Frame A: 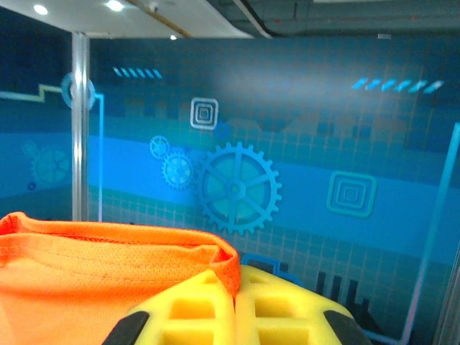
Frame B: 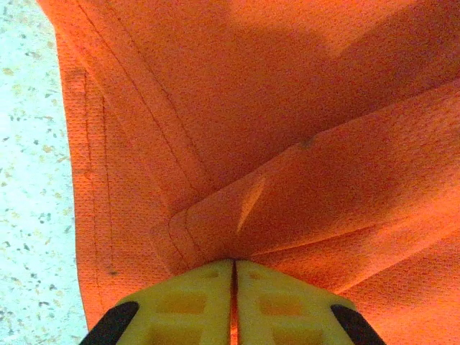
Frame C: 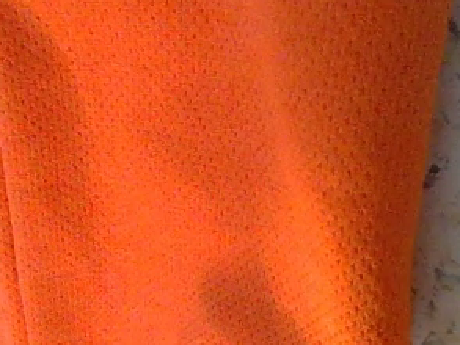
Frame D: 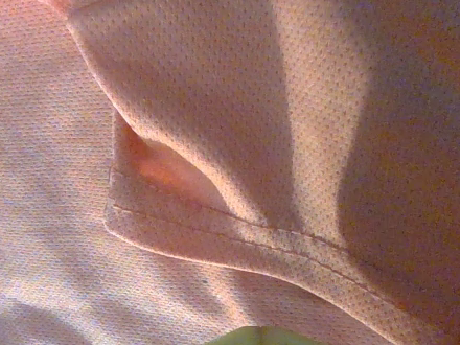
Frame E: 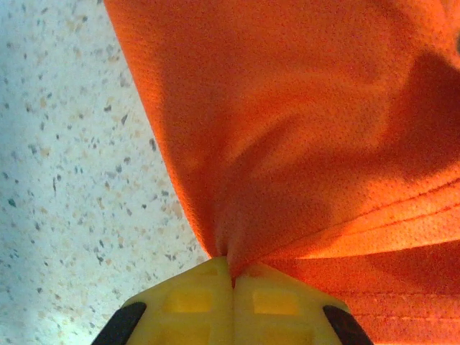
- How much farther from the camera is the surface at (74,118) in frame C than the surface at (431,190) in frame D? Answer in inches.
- 1.4 inches
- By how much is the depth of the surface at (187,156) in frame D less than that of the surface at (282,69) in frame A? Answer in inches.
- 26.0 inches
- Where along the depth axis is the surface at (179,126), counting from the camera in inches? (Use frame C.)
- ~4.5 inches
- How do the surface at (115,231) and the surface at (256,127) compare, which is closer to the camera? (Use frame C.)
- The surface at (256,127)
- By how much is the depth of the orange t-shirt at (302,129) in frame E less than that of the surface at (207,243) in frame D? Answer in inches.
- 1.1 inches
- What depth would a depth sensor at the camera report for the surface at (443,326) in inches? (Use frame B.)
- ~3.7 inches
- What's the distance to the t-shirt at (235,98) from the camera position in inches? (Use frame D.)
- ~4.0 inches
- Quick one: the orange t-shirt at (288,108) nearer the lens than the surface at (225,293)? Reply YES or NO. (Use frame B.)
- NO
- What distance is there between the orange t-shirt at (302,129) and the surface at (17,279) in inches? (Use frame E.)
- ~5.4 inches
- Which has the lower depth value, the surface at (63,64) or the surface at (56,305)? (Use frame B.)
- The surface at (63,64)
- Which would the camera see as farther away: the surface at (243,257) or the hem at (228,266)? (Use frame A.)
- The surface at (243,257)
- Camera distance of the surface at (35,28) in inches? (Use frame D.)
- ~4.7 inches
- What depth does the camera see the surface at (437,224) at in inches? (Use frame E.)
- ~3.1 inches
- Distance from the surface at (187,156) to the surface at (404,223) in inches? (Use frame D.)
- ~2.2 inches
